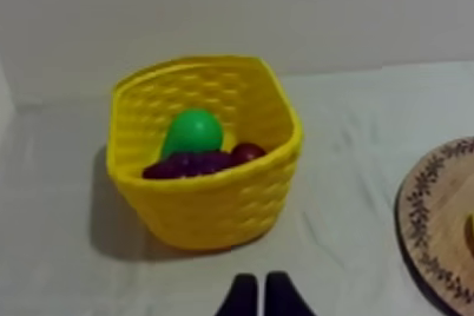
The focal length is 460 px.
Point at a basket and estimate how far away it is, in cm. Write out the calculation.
Pixel: (204, 211)
Edge pixels: (106, 153), (298, 153)
Apparent size = 298 - 106 = 192 px
True size: about 18.6 cm
Depth = focal length * true size / apparent size = 460 * 18.6 / 192 = 44.6 cm
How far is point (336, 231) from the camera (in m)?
0.47
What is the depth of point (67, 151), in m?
0.63
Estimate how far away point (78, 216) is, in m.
0.52
